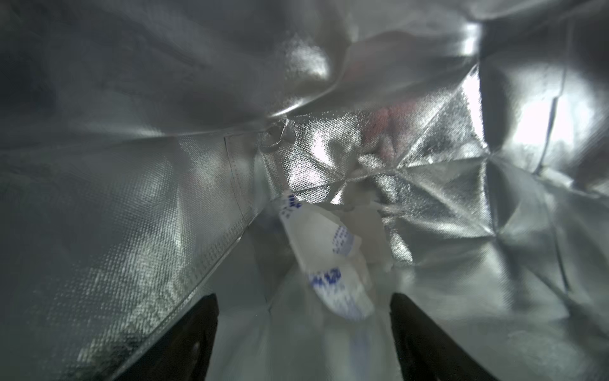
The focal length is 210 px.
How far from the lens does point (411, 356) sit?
8.1cm

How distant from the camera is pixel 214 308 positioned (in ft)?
0.317

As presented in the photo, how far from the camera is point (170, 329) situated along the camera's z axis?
0.074 metres

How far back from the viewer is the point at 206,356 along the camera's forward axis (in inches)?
3.41

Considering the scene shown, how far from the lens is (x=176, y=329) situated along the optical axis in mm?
73

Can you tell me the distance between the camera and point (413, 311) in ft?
0.263

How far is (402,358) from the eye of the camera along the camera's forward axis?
0.086 metres

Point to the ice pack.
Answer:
(325, 261)

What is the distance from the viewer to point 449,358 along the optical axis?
0.061m
